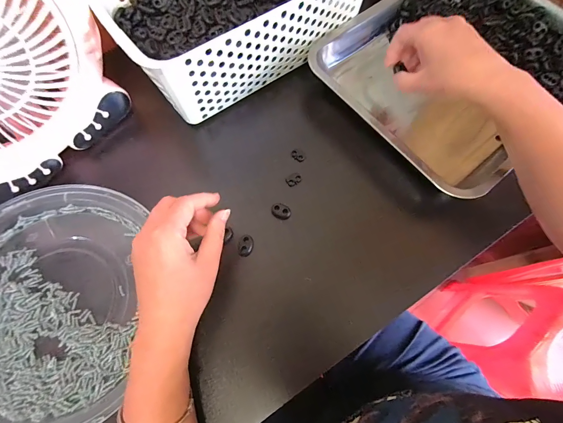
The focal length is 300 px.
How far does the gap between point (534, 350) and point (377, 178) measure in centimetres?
51.9

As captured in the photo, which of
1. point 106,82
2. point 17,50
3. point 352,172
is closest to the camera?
point 17,50

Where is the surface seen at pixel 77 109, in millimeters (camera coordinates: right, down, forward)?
(-237, -118, 349)

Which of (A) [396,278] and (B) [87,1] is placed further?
(A) [396,278]

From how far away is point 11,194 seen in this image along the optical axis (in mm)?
332

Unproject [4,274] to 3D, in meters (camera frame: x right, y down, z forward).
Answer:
(-0.290, 0.065, 0.313)

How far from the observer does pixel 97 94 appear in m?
0.358

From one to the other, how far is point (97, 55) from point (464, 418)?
47.6cm

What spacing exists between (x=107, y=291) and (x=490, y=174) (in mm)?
426

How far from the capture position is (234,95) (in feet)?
1.256

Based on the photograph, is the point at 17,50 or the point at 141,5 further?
the point at 141,5

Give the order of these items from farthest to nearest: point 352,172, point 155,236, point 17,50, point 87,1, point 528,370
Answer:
1. point 528,370
2. point 352,172
3. point 87,1
4. point 17,50
5. point 155,236

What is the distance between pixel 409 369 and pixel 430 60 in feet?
1.261

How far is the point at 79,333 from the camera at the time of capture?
29.6 centimetres

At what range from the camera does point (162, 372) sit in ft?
0.754

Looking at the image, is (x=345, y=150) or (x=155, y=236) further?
(x=345, y=150)

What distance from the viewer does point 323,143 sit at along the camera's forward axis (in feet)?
1.454

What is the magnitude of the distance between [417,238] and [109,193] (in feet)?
1.333

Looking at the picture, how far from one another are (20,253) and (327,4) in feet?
1.457

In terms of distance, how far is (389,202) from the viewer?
43.8 centimetres

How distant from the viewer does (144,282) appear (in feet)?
0.783

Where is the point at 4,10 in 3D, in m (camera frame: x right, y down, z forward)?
(-0.240, -0.173, 0.259)

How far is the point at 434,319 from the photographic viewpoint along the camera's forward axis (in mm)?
922
